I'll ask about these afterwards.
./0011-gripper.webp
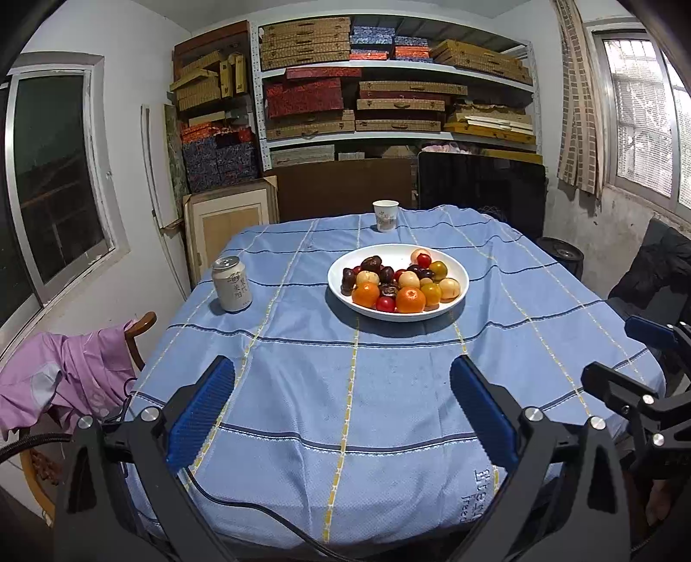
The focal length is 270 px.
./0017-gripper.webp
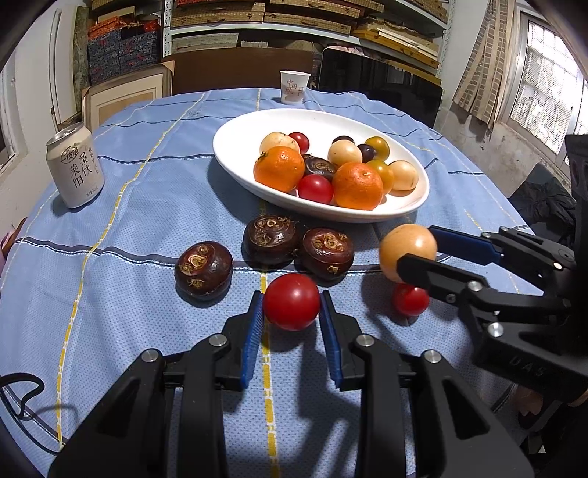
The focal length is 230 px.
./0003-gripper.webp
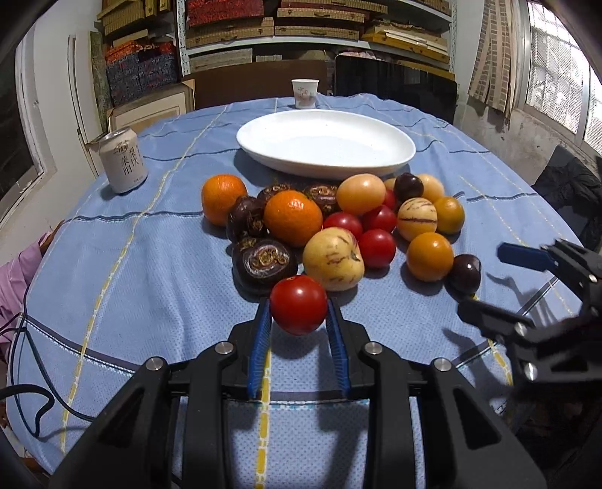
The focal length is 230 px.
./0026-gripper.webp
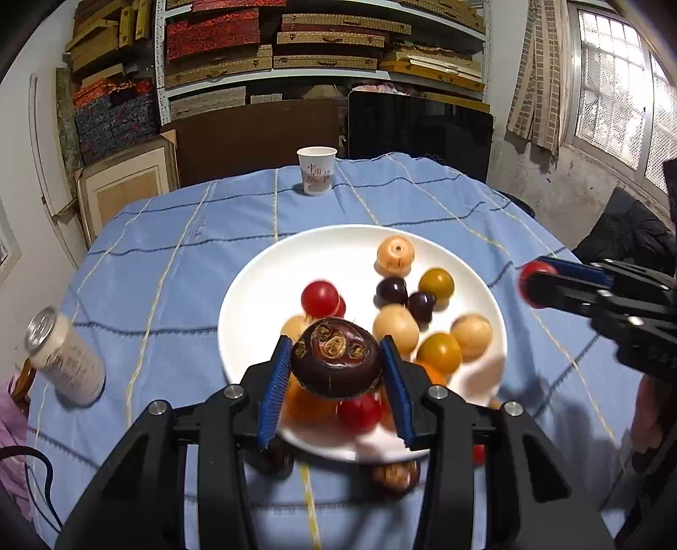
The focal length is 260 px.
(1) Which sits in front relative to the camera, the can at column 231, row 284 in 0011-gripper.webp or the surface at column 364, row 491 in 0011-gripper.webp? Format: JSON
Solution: {"result": "surface at column 364, row 491 in 0011-gripper.webp"}
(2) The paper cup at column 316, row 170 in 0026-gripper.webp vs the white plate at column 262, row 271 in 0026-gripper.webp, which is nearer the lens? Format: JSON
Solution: {"result": "white plate"}
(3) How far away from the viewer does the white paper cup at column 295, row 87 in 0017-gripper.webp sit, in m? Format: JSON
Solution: {"result_m": 0.435}
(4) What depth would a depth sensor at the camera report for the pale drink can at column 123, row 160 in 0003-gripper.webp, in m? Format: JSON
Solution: {"result_m": 0.234}
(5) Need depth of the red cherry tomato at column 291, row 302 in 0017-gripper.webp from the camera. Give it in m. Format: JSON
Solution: {"result_m": 0.106}
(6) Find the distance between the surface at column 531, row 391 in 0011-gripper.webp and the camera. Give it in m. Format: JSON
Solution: {"result_m": 0.250}
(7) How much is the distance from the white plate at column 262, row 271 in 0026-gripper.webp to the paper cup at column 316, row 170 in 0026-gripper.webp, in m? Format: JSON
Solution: {"result_m": 0.256}
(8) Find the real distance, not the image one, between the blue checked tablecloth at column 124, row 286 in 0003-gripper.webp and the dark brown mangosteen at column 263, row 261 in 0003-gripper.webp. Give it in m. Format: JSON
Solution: {"result_m": 0.126}
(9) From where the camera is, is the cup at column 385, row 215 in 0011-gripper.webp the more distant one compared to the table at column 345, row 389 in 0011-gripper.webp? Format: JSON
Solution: {"result": true}
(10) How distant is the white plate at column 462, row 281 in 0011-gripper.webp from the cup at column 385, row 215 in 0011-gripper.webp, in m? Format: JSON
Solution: {"result_m": 0.355}
